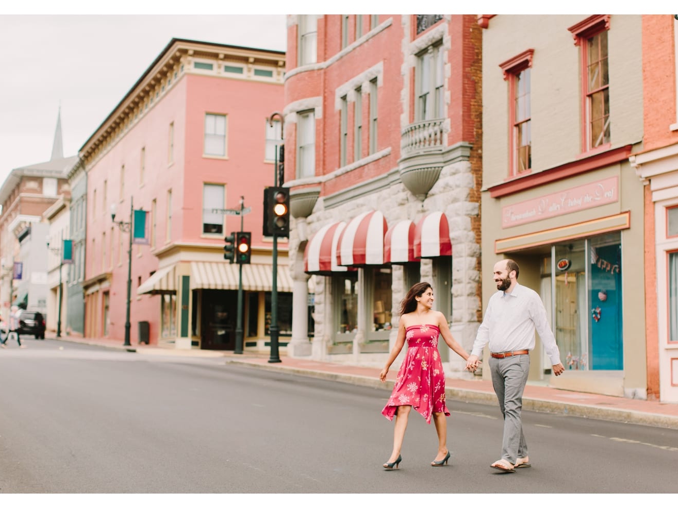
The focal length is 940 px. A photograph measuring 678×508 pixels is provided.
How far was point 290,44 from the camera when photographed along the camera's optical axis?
31072 mm

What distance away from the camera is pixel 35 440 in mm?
10332

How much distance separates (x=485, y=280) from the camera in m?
21.1

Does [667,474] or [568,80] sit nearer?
[667,474]

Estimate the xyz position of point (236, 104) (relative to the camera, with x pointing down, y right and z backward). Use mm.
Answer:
(-6748, -4622, -42558)

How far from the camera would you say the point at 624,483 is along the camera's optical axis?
796 cm

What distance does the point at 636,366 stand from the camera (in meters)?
16.3

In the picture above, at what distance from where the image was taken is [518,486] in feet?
25.2

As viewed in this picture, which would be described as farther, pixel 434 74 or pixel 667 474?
pixel 434 74

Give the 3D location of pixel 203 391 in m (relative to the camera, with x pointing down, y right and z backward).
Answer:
(2.43, -2.38, -16.62)

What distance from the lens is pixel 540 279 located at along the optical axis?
20.4 m

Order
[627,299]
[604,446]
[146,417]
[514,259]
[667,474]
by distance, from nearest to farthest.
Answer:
[667,474] → [604,446] → [146,417] → [627,299] → [514,259]

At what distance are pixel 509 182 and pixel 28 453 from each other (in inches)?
514

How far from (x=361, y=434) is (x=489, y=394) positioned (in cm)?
562

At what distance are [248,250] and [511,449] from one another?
70.1 feet

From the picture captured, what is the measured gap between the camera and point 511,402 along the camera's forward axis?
27.2 ft

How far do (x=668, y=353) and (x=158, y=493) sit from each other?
10.8m

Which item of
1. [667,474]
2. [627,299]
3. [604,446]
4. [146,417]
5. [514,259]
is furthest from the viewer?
[514,259]

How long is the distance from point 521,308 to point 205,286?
31777 mm

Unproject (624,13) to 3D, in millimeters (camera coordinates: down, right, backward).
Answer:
(-4323, 5134, -16940)

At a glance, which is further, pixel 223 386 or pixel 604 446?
pixel 223 386

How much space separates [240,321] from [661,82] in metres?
20.4

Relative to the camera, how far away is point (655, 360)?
52.1 ft
